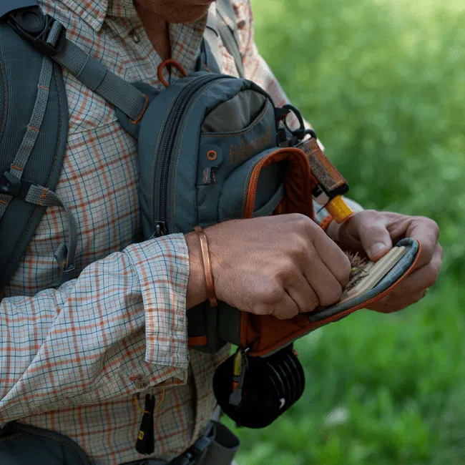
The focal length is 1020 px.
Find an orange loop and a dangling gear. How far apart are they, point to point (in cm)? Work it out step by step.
Orange loop: pixel (169, 64), depth ~ 88.0 cm
Dangling gear: pixel (258, 386), depth ~ 89.4 cm
Difference across the image ~ 29.0 cm
Depth difference = 89.4 - 88.0 = 1.4 cm
Straight-line distance = sqrt(difference across the image**2 + depth difference**2) = sqrt(29.0**2 + 1.4**2) = 29.0 cm
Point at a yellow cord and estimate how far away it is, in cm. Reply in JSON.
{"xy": [157, 405], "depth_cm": 87.9}
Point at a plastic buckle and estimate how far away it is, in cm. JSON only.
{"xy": [37, 28], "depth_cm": 77.0}
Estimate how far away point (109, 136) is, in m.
0.818
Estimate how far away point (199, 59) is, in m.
0.923
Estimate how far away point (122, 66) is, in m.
0.840
